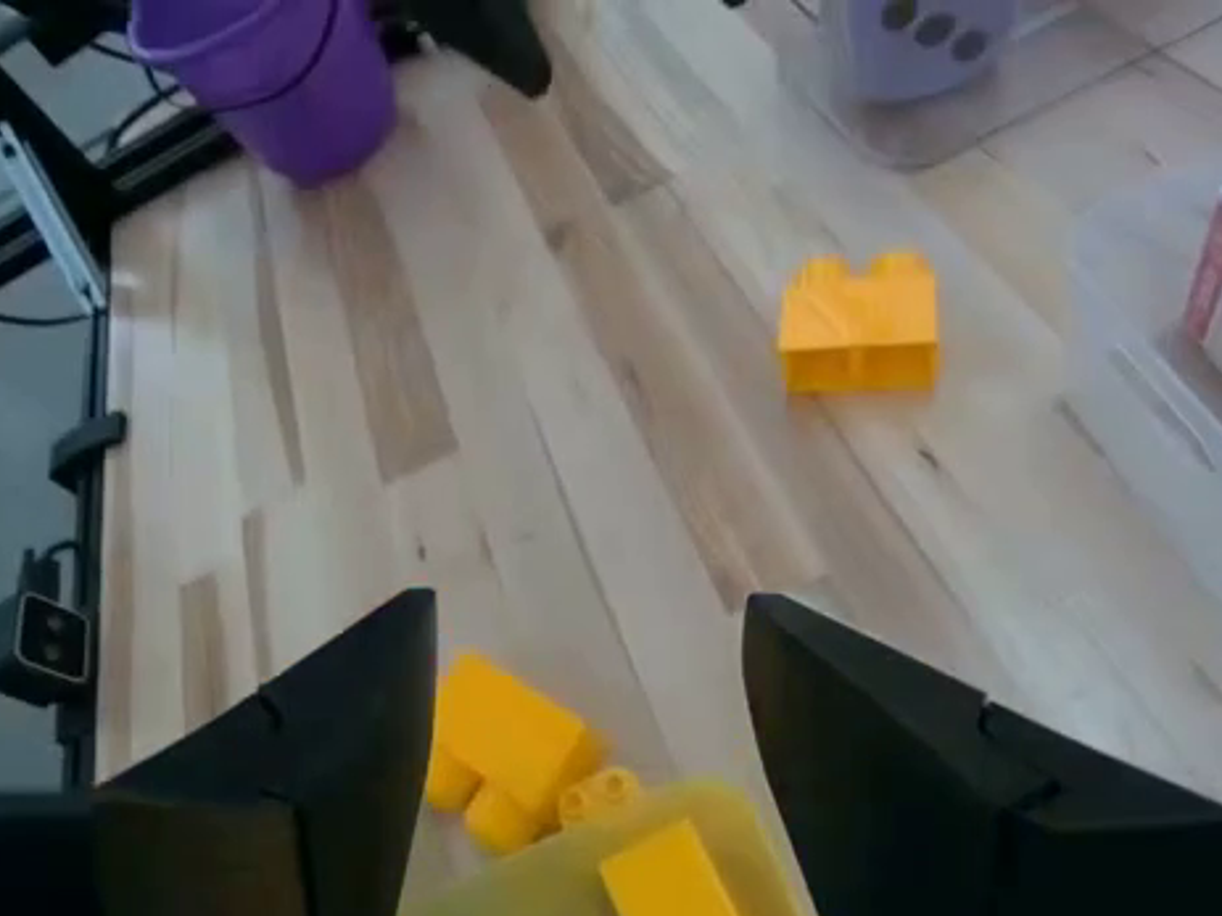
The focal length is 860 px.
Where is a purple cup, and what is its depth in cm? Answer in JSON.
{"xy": [281, 64], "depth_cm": 53.9}
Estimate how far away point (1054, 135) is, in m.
0.41
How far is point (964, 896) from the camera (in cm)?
6.3
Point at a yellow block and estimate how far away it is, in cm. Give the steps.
Location: (515, 748)
Edge pixels: (456, 809), (541, 694)
Apparent span = √((541 − 456)² + (809 − 694)²) = 143 px
Real span ≈ 5.6 cm
Distance = focal length × real span / apparent span = 860 × 5.6 / 143 = 33.7 cm
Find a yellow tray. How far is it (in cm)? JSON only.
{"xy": [531, 906], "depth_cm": 29.7}
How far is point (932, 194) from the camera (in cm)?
42.5
